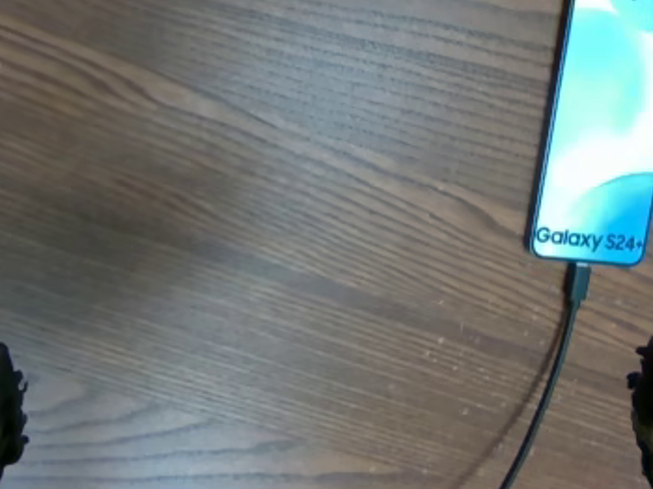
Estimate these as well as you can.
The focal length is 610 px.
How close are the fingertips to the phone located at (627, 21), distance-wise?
about 12.6in

